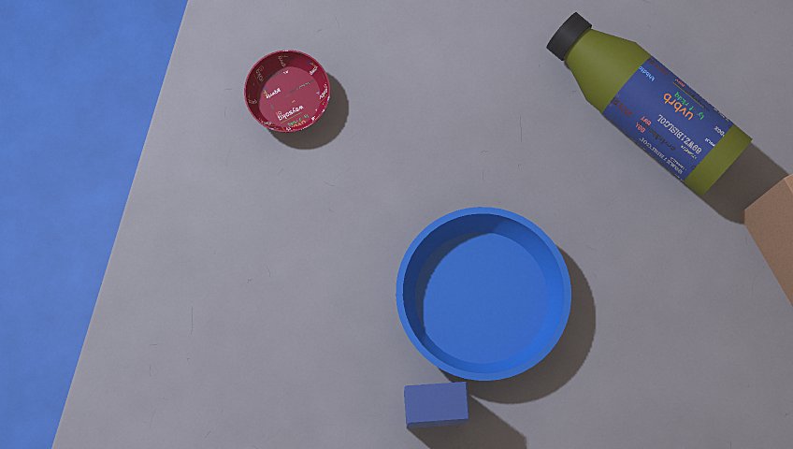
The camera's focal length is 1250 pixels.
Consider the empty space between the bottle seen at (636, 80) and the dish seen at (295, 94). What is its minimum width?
about 14.3 centimeters
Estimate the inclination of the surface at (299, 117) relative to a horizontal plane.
about 0 degrees
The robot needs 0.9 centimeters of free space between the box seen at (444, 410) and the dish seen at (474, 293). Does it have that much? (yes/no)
no
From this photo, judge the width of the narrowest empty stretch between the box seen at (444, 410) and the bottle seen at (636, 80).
about 19.1 centimeters
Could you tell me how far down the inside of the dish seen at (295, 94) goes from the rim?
about 1.3 centimeters
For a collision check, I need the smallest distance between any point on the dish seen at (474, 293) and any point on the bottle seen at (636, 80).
about 8.4 centimeters
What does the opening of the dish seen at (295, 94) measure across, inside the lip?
about 5.4 centimeters
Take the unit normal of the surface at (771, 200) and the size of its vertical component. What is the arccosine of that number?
about 90 degrees
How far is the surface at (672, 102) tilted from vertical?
about 87 degrees
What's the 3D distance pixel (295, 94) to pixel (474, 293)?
about 17.6 centimeters
